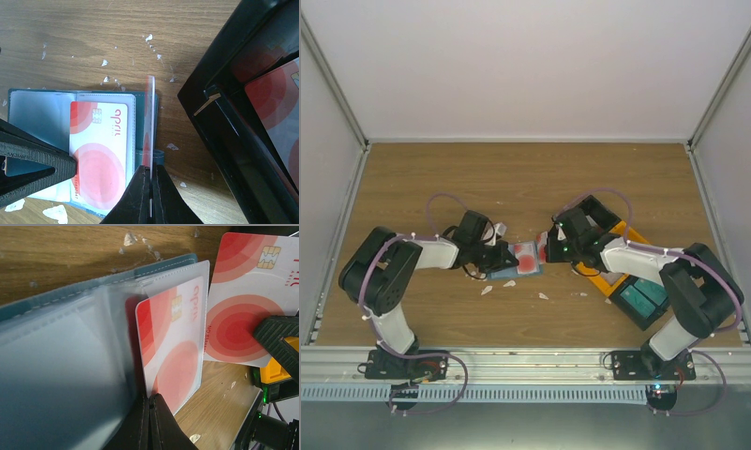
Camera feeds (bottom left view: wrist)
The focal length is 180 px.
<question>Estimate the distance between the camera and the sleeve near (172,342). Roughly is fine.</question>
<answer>Approximately 9 cm</answer>
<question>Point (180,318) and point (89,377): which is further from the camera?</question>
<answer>Point (180,318)</answer>
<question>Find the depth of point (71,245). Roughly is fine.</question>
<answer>Approximately 6 cm</answer>
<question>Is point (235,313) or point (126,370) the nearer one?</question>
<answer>Point (126,370)</answer>
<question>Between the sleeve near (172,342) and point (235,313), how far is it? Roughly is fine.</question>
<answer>Approximately 5 cm</answer>
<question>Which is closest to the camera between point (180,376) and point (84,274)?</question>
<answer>Point (84,274)</answer>
